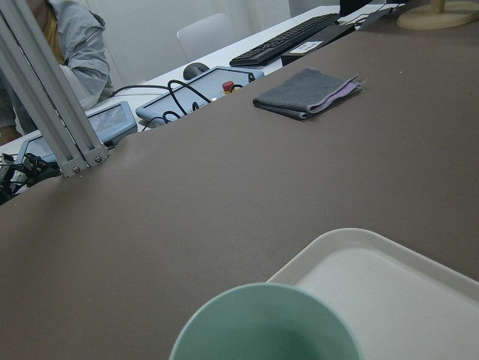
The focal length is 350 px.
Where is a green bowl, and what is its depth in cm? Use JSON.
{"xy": [262, 320], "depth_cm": 19.6}
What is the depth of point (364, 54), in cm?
62.2
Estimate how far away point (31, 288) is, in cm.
33.1
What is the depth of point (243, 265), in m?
0.290
